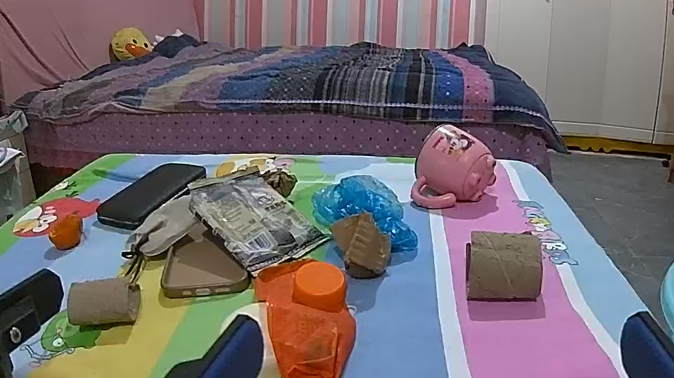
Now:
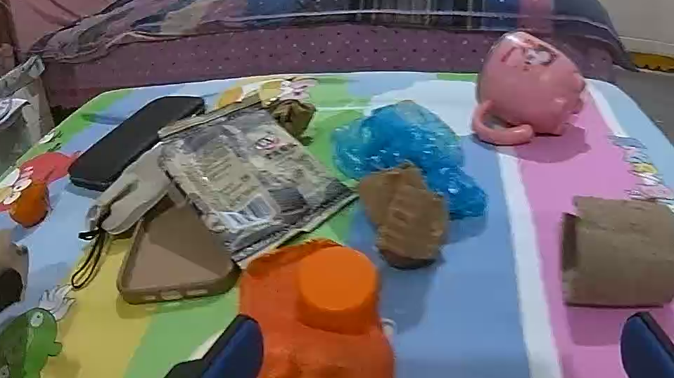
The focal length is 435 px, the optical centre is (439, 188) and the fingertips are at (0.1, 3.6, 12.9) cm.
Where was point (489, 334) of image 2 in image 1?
[416, 315]
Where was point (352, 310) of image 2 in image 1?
[330, 295]
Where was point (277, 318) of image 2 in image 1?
[280, 302]
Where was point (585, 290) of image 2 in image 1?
[477, 288]
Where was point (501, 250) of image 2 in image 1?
[427, 270]
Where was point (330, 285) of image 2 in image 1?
[315, 282]
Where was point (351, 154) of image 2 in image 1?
[327, 208]
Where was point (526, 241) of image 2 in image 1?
[444, 265]
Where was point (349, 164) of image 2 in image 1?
[324, 215]
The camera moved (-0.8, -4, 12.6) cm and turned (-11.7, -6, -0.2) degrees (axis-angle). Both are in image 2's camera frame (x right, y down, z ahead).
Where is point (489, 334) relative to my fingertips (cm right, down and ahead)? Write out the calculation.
Match in image 1: (416, 315)
Lens distortion: small
With the camera's turn undone = (416, 315) rotated by (11.7, 6, 0.2) degrees = (461, 223)
Shift in y = 223 - 334 = -111 px
Pixels from centre = 223 - 188 = 35 px
Depth = (focal length * move down - pixels from centre * move ahead) / shift = (435 * (-4) - 35 * 12.6) / (-111) = (-1740 - 441) / (-111) = -2181 / (-111) = 19.6 cm
Right of the camera: about 2.3 cm
Down from the camera: about 6.9 cm
Offset = (right, down, depth) - fingertips = (2.3, 6.9, 19.6) - (0.1, 3.6, 12.9) = (2.2, 3.3, 6.7) cm
Between the fingers? no
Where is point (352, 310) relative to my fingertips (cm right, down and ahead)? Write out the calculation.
Match in image 1: (330, 295)
Lens distortion: small
With the camera's turn undone = (330, 295) rotated by (11.7, 6, 0.2) degrees = (380, 203)
Shift in y = 203 - 310 = -107 px
Pixels from centre = 203 - 188 = 15 px
Depth = (focal length * move down - pixels from centre * move ahead) / shift = (435 * (-4) - 15 * 12.6) / (-107) = (-1740 - 189) / (-107) = -1929 / (-107) = 18.0 cm
Right of the camera: about -3.8 cm
Down from the camera: about 5.3 cm
Offset = (right, down, depth) - fingertips = (-3.8, 5.3, 18.0) - (0.1, 3.6, 12.9) = (-3.9, 1.7, 5.1) cm
Between the fingers? no
